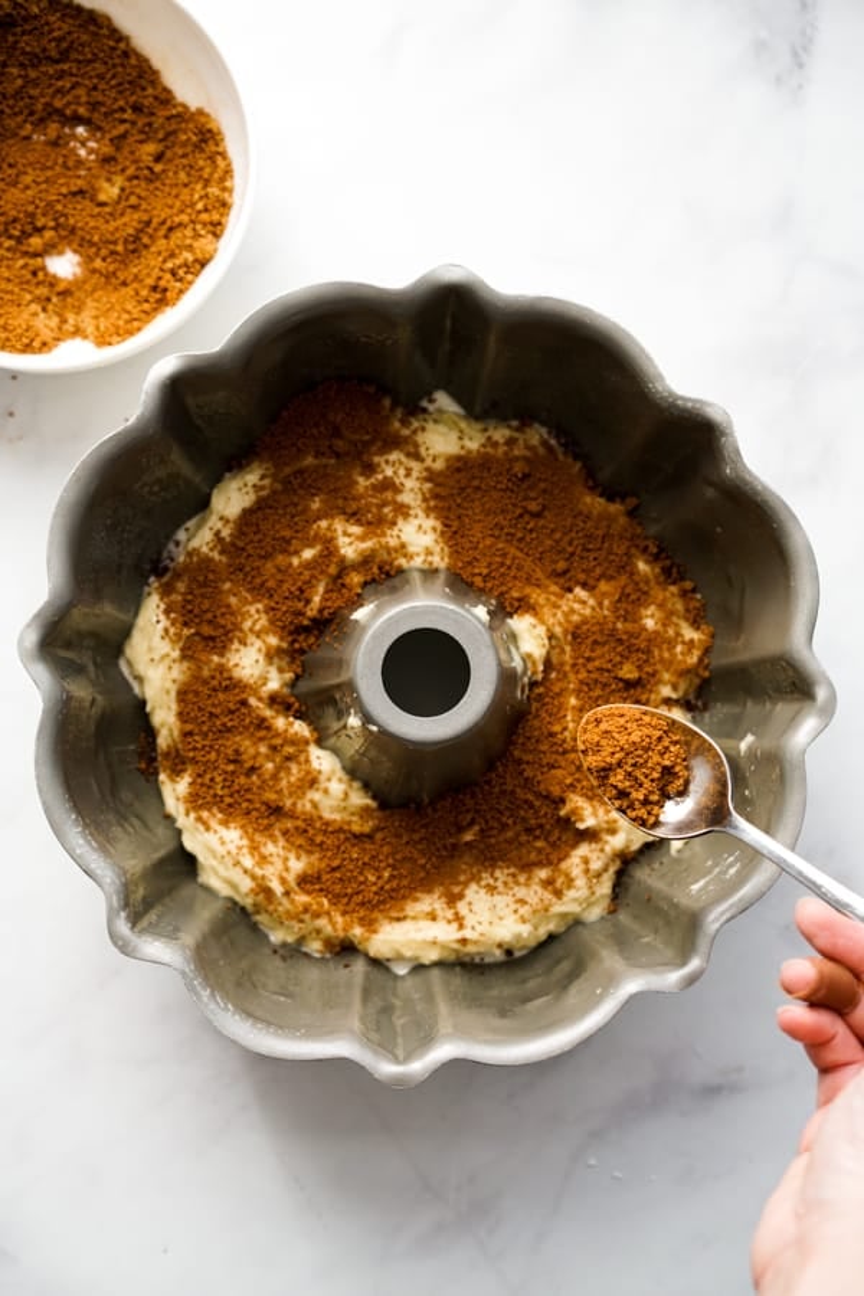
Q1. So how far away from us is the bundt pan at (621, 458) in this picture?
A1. That's 61.9 centimeters.

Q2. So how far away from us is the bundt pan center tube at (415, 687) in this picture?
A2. That's 63.7 centimeters.

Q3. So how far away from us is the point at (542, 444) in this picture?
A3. That's 63.2 centimeters.

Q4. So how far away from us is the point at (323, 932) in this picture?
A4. That's 60.4 centimeters.

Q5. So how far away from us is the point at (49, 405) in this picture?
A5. That's 63.7 centimeters.

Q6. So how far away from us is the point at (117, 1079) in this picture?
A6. That's 63.7 centimeters.

